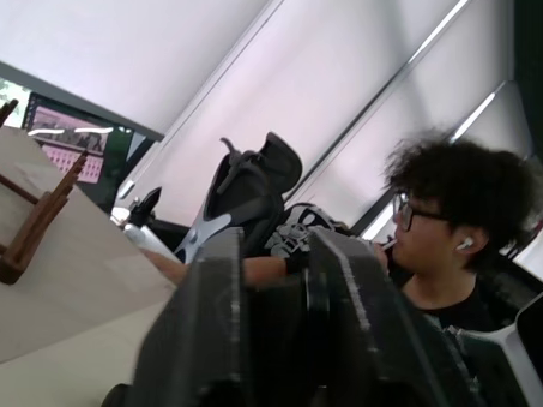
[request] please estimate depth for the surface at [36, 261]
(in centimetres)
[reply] 47.6
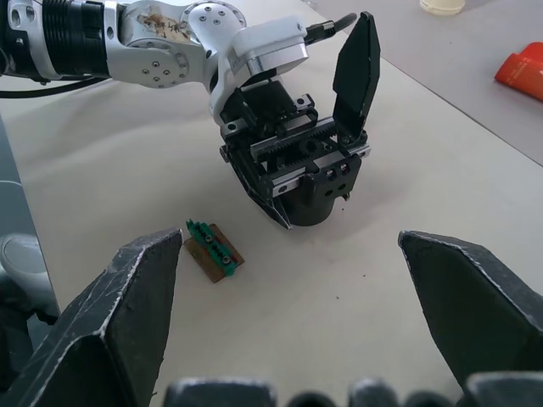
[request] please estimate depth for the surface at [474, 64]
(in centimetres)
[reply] 36.9
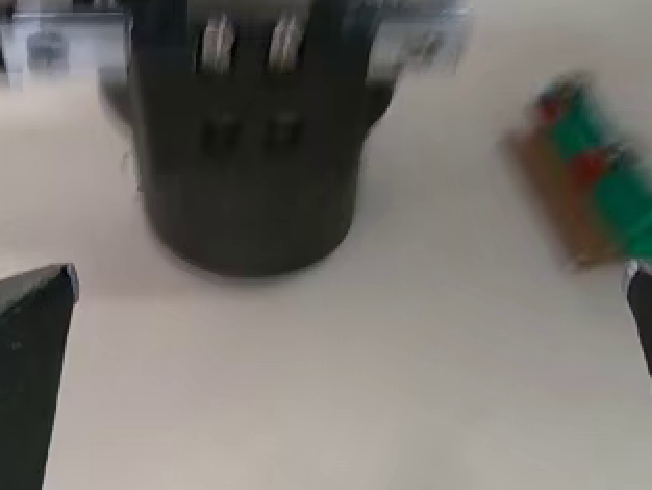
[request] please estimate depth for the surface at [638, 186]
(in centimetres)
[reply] 18.1
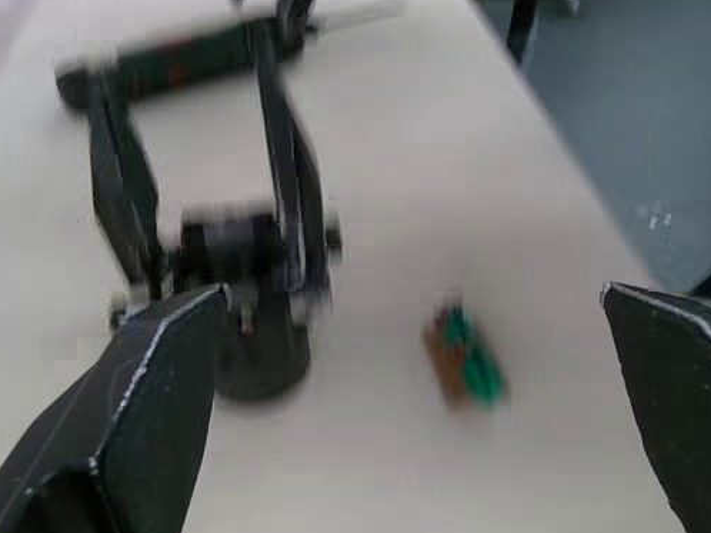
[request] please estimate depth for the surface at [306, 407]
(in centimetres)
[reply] 23.6
